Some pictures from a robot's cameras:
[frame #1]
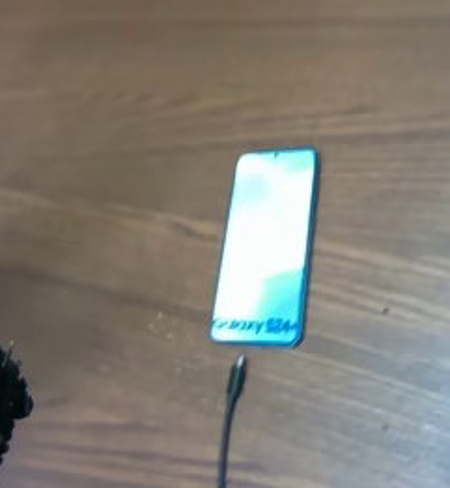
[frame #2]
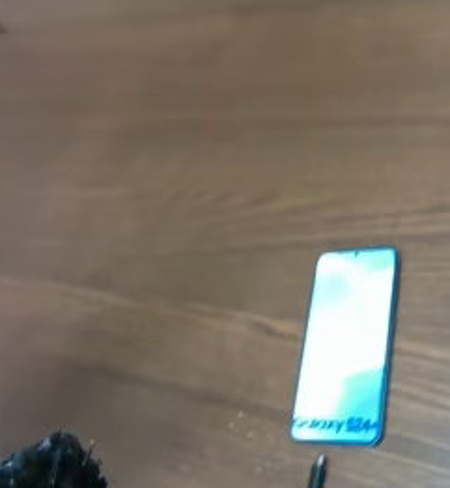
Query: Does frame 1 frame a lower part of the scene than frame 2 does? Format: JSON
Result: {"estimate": "yes"}
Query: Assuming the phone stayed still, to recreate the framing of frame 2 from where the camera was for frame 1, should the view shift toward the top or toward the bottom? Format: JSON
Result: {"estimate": "toward the top"}
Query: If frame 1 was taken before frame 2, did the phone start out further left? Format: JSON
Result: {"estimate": "yes"}
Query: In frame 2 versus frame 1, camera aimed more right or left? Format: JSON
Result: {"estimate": "left"}
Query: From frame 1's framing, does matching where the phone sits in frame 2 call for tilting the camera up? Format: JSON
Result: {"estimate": "yes"}
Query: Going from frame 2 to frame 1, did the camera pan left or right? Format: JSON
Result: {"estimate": "right"}
